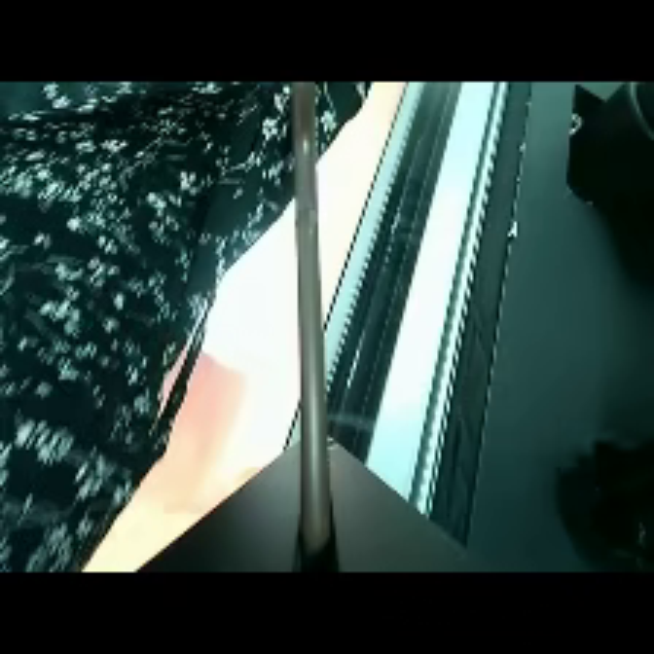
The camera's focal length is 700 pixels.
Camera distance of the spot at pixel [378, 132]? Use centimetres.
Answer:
47.7cm.
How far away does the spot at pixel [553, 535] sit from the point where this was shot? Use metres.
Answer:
0.345m.
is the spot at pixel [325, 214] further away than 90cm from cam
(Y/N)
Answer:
N.
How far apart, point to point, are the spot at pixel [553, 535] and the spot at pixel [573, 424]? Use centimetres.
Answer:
7.0cm.
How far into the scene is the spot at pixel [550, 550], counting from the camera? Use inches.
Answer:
13.4in.
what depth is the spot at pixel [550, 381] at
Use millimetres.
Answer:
397mm.
